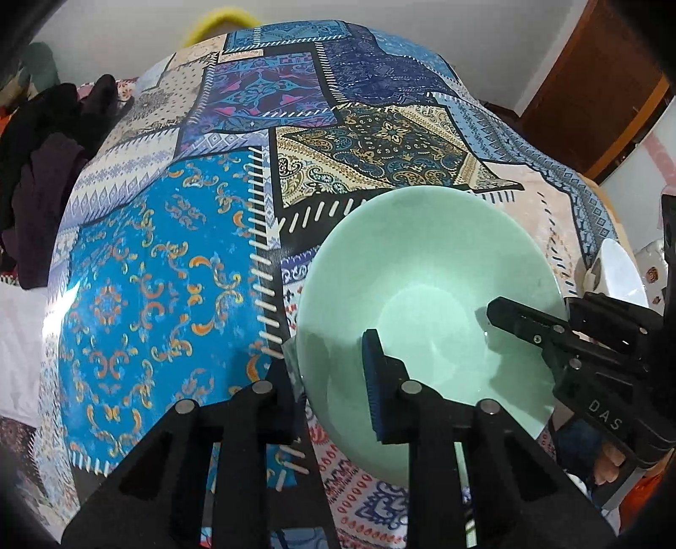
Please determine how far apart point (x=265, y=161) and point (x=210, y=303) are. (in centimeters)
approximately 12.2 centimeters
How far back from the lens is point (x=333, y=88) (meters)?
approximately 0.295 meters
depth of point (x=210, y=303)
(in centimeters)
approximately 14.5 centimeters
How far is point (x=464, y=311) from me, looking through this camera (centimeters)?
approximately 13.7 centimeters
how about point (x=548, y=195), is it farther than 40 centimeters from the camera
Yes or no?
no
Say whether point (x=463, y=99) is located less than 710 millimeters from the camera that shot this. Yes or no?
yes
